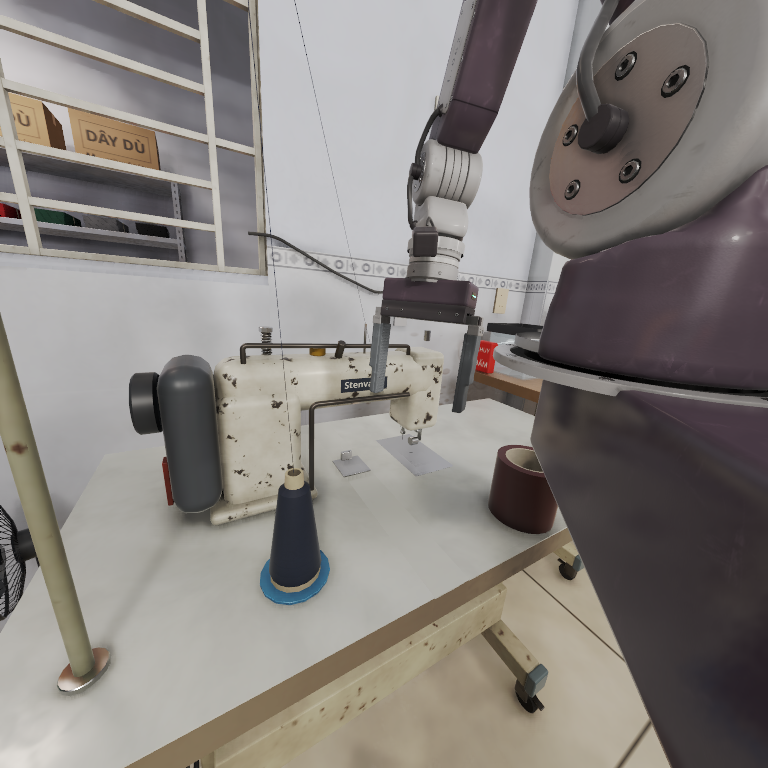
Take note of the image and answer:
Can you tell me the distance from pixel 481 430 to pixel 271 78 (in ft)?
3.753

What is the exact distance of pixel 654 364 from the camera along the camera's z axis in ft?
0.403

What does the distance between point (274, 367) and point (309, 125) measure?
89.2cm

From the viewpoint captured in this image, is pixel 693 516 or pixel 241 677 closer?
pixel 693 516

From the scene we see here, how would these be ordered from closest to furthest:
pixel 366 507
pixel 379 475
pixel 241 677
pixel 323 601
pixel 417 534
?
pixel 241 677
pixel 323 601
pixel 417 534
pixel 366 507
pixel 379 475

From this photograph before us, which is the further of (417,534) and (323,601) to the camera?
(417,534)

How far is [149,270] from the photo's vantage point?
83.0cm

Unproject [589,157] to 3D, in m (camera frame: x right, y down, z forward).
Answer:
(0.096, -0.106, 0.143)

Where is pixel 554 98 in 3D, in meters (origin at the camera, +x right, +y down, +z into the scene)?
(0.757, -1.267, 1.349)

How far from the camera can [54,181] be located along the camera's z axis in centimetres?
201.7

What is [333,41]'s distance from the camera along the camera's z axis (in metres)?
0.896

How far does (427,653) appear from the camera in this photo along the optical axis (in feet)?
2.431

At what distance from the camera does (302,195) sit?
0.964 metres

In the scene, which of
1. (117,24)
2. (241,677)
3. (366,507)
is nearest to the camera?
(241,677)

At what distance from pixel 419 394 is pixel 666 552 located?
1.707ft

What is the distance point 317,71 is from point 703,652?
51.65 inches

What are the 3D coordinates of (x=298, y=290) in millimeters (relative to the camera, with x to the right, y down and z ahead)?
(-289, -317, 1029)

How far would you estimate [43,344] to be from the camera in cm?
76.4

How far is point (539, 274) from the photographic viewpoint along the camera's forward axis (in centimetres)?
151.9

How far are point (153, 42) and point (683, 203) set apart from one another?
342.4cm

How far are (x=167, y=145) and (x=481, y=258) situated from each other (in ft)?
8.213

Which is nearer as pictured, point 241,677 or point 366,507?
point 241,677

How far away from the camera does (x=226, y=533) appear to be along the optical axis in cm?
43.4
